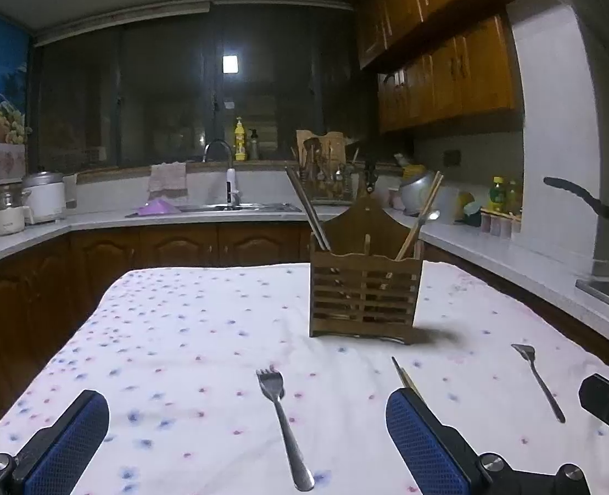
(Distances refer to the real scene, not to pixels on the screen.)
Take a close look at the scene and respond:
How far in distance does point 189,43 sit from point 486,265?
6.971 ft

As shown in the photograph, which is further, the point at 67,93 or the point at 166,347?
the point at 67,93

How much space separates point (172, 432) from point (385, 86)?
2.13m

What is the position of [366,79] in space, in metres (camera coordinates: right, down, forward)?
(0.457, -1.139, 2.081)

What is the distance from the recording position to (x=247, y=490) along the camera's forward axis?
0.19 meters

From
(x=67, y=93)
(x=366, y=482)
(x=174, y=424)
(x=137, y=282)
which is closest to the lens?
(x=366, y=482)

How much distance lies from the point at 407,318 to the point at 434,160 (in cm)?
178.2

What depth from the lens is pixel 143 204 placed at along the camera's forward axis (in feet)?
5.99

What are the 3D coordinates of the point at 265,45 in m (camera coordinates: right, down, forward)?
(-0.193, -1.344, 1.956)

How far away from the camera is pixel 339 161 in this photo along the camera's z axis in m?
1.83

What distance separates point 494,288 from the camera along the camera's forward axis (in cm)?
73.1

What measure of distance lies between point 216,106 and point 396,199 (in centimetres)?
122.1

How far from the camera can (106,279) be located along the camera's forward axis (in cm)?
135.2

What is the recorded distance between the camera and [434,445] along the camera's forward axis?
7.4 centimetres

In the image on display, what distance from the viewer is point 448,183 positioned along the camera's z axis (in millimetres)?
1807

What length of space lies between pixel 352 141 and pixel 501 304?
68.08 inches

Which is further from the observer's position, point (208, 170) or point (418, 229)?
point (208, 170)

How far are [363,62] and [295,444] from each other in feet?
7.12

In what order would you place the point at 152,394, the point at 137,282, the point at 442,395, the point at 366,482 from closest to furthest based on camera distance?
the point at 366,482 < the point at 152,394 < the point at 442,395 < the point at 137,282

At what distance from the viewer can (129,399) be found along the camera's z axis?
272 millimetres

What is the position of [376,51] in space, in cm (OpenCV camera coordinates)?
(45.4, -112.3, 169.0)

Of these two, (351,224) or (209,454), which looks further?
(351,224)

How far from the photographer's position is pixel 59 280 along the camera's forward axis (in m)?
1.18
